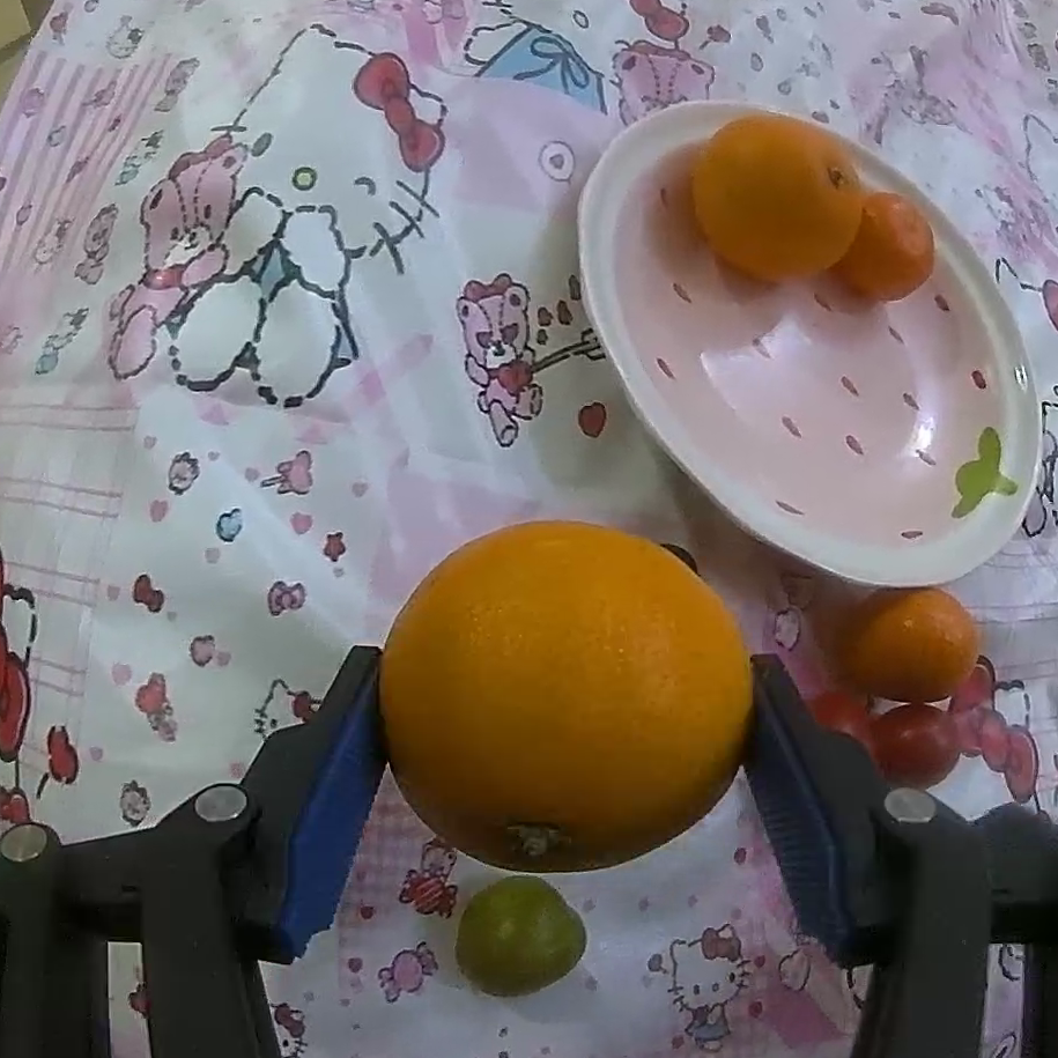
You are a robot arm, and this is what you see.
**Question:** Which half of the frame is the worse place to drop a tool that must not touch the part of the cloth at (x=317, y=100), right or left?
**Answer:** Left

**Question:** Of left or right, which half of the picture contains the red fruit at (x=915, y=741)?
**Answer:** Right

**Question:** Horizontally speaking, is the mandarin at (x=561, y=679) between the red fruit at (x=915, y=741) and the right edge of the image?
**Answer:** No

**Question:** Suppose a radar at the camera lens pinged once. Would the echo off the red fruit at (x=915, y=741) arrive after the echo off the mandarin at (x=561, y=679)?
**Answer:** Yes

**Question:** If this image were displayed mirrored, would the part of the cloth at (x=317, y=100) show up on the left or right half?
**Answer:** Right

